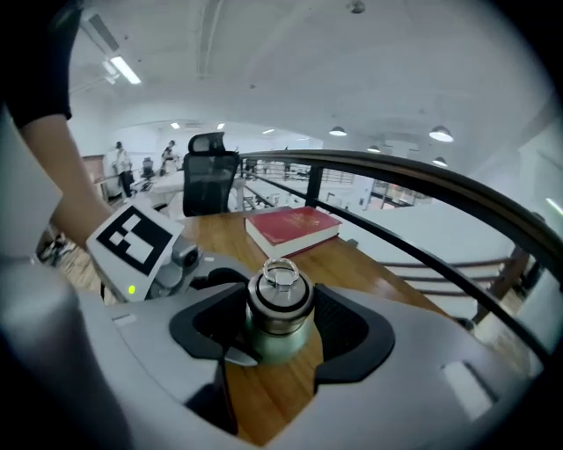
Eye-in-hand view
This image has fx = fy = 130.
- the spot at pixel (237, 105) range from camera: 281.4 centimetres
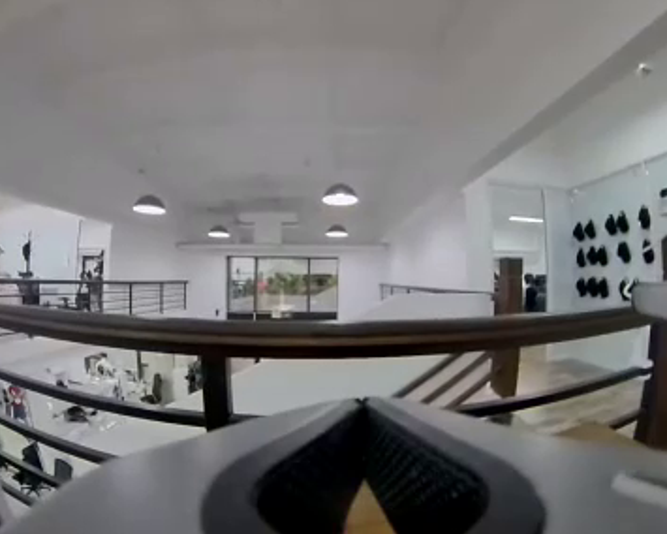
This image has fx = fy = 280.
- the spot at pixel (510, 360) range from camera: 188.9 centimetres
